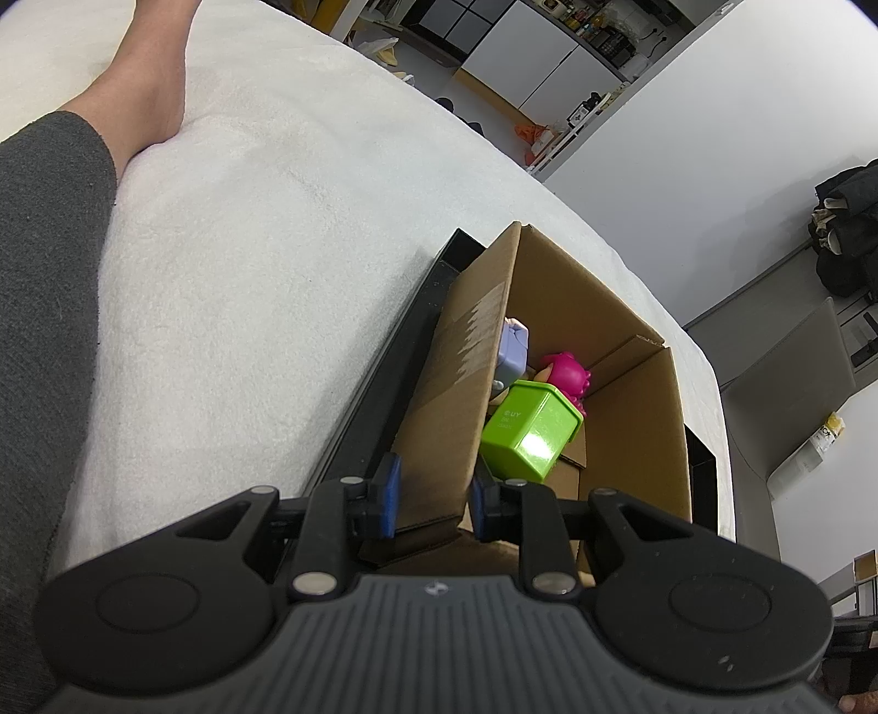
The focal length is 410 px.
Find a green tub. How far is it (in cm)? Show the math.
Position in the image: (530, 431)
Edges: (495, 411), (559, 455)
Size in pixels = sqrt((559 - 495)^2 + (455 - 411)^2) = 78 px
Physical size ≈ 4.5 cm
Distance = focal length * physical size / size in pixels = 410 * 4.5 / 78 = 23.7 cm
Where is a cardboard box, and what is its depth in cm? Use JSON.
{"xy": [549, 308], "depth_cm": 27.2}
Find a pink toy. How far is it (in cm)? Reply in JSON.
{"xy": [566, 377], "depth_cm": 27.5}
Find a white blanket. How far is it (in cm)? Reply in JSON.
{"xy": [264, 247], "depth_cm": 24.7}
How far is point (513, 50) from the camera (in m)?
1.92
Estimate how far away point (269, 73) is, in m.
0.36
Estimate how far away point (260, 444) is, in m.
0.19
